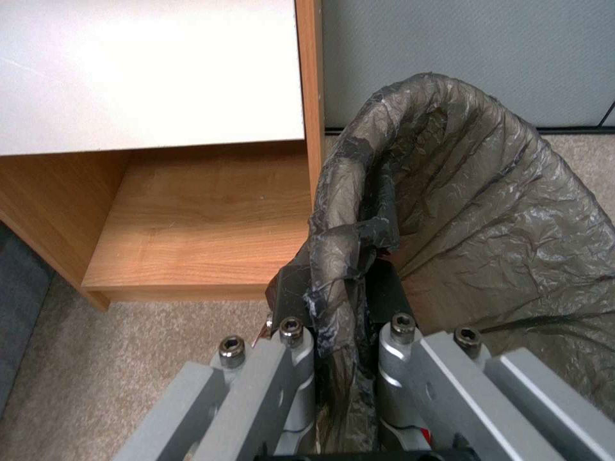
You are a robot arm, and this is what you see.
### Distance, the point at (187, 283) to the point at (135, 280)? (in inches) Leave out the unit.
3.0

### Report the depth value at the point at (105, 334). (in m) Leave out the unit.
0.474

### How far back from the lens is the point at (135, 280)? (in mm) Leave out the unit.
439

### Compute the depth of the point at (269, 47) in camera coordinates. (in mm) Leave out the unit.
221

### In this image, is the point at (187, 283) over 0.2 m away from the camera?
yep

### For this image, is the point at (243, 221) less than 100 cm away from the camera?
yep

